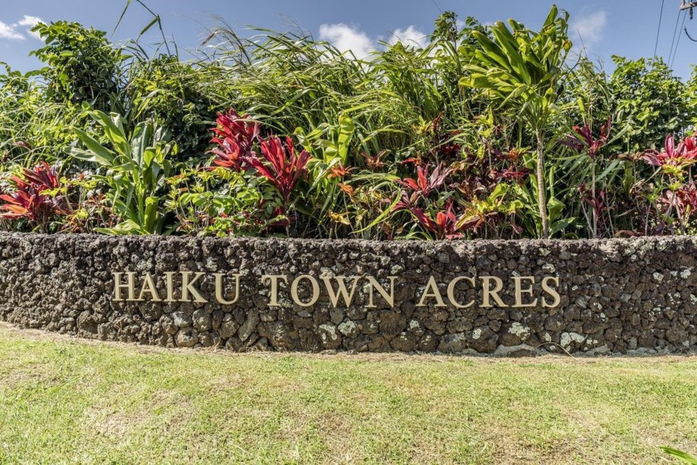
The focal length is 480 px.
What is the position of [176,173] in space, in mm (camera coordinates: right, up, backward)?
(-1653, 562, -4609)

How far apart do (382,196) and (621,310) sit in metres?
1.93

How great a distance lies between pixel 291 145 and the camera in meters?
3.86

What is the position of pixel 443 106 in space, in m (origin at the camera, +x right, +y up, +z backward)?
(0.88, 1.17, -4.46)

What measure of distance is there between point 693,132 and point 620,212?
0.90 m

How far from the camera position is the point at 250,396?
8.43ft

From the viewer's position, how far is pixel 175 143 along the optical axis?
445cm

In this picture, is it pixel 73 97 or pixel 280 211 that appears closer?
pixel 280 211

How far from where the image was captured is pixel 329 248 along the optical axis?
11.0 feet

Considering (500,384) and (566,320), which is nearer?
(500,384)

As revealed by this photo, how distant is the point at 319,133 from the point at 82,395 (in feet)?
8.65

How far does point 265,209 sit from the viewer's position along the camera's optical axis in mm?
3869

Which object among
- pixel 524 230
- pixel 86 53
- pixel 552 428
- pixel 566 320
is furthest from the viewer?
pixel 86 53

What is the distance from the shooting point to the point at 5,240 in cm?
409

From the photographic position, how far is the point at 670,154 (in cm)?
392

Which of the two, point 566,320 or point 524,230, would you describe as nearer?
point 566,320

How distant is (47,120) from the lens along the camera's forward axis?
5.33 metres

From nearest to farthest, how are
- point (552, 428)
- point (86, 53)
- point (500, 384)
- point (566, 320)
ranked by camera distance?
1. point (552, 428)
2. point (500, 384)
3. point (566, 320)
4. point (86, 53)

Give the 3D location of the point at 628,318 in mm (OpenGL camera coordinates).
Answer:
(2014, -618, -3453)

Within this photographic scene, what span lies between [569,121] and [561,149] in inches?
13.2

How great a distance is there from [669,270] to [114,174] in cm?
464

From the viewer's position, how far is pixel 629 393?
2.69 meters

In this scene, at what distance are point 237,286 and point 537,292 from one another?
212cm
